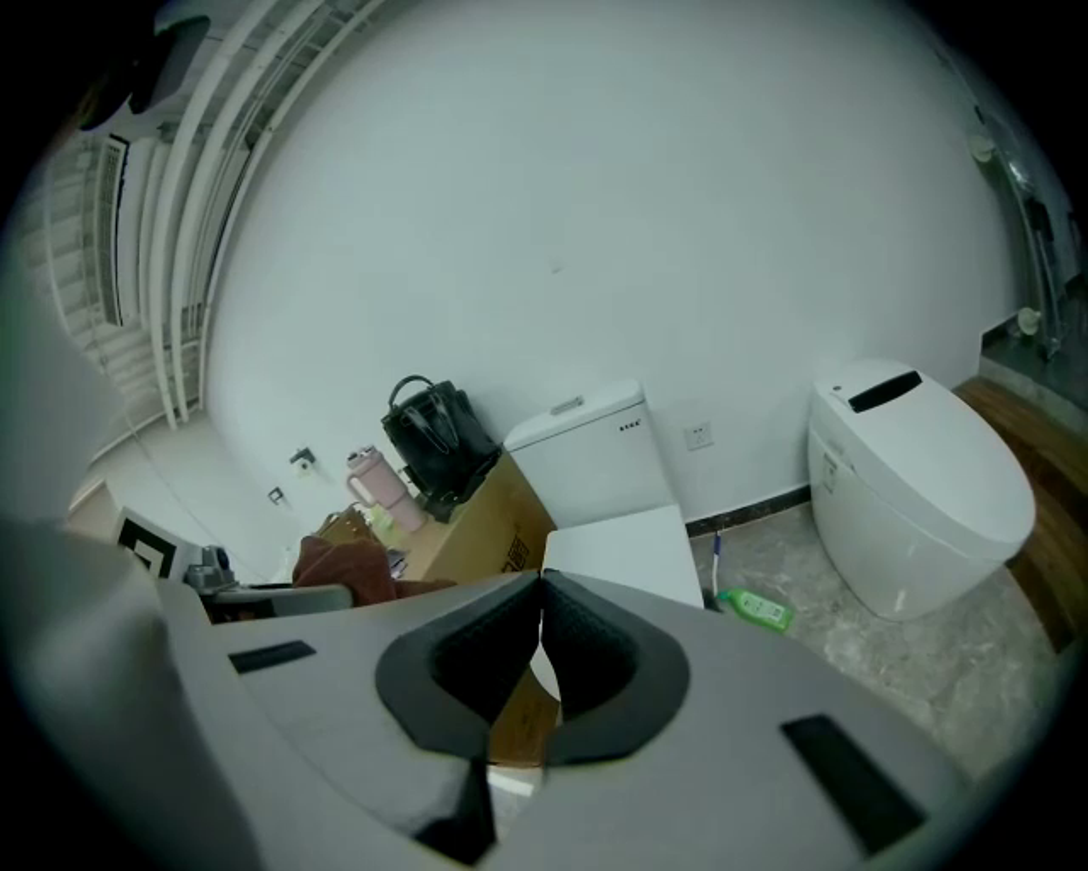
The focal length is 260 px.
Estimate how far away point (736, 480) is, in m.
0.765
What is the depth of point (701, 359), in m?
0.632
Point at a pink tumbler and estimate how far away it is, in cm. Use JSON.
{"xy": [368, 470], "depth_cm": 56.7}
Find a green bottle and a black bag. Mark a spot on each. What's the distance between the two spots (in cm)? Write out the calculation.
Green bottle: at (757, 609), depth ≈ 53.5 cm
Black bag: at (436, 434), depth ≈ 65.6 cm
Gap across the image ≈ 103.6 cm
Depth gap = 65.6 − 53.5 = 12.1 cm
Straight-line distance = √(gap across the image² + depth gap²) = √(103.6² + 12.1²) = 104.3 cm
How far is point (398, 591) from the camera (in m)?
0.190
